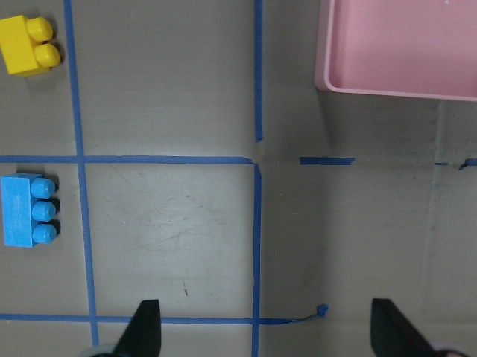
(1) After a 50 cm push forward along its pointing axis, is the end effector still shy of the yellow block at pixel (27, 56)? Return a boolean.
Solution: false
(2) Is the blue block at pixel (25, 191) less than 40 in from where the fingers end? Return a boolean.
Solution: true
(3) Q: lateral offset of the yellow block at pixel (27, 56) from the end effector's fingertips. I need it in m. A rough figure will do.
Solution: 0.27 m left
